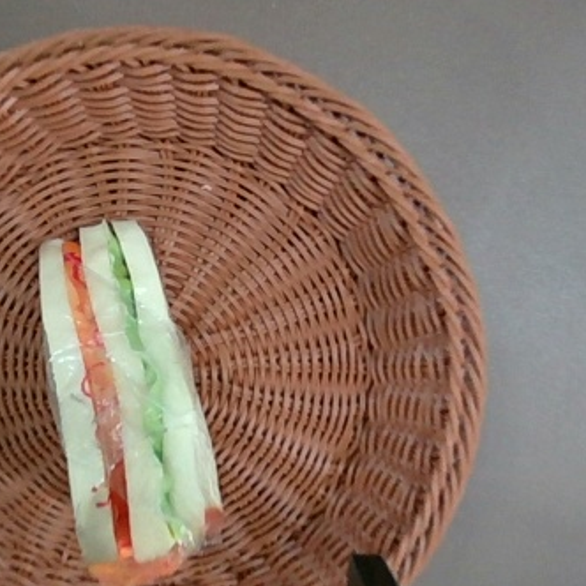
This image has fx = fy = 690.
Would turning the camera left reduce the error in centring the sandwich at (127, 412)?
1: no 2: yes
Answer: 2: yes
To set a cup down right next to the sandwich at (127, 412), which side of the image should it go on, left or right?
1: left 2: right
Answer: 1: left
